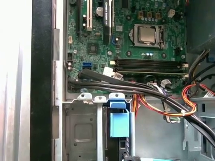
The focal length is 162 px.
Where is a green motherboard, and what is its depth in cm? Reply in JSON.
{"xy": [127, 24], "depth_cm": 32.5}
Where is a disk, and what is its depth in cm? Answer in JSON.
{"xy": [114, 152], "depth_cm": 17.6}
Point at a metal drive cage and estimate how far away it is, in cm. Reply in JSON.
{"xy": [80, 129], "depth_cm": 31.6}
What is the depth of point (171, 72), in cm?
32.5
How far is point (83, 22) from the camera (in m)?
0.31
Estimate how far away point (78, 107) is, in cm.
31.7
